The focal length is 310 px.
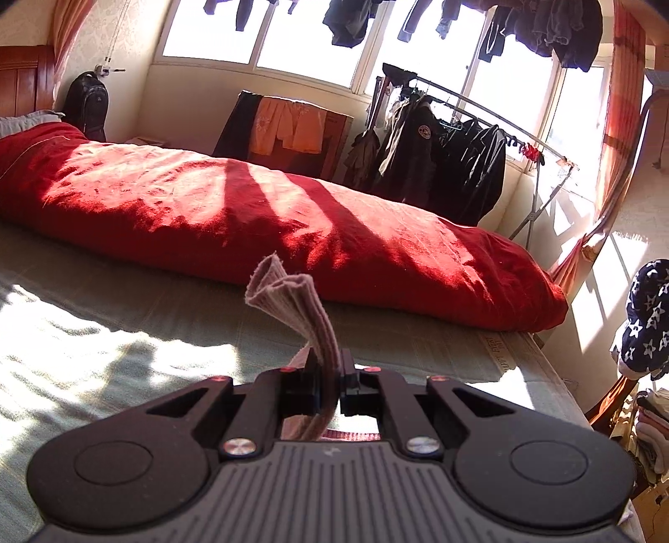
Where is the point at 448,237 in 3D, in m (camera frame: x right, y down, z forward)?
(0.324, -0.124, 0.819)

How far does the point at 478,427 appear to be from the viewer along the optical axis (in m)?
0.064

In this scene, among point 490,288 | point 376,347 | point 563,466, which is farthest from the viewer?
point 490,288

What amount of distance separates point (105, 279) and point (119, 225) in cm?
10.5

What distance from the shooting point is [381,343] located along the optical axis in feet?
1.830

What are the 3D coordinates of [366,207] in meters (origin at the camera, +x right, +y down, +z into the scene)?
(0.091, -0.195, 0.798)

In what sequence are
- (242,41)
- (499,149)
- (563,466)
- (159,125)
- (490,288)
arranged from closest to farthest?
(563,466), (490,288), (499,149), (242,41), (159,125)

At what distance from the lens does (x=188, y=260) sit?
0.525 metres

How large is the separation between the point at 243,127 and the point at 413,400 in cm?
169.7

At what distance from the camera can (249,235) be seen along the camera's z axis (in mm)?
558

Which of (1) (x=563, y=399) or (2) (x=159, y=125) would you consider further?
(2) (x=159, y=125)

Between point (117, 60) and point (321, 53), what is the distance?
4.717 feet

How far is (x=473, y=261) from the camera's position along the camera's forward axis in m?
0.750

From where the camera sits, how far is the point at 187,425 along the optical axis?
6.4cm

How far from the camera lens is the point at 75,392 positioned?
278 mm

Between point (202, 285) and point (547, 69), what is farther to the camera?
point (547, 69)

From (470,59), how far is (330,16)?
1259 mm

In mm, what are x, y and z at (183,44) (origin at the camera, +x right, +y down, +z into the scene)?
(-1114, -1794, 1642)

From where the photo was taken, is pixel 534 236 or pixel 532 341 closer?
pixel 532 341

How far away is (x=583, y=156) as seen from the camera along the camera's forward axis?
1556 mm

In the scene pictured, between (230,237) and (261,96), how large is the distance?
1267 mm

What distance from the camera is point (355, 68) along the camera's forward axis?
1.889m

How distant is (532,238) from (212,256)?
2.339 m
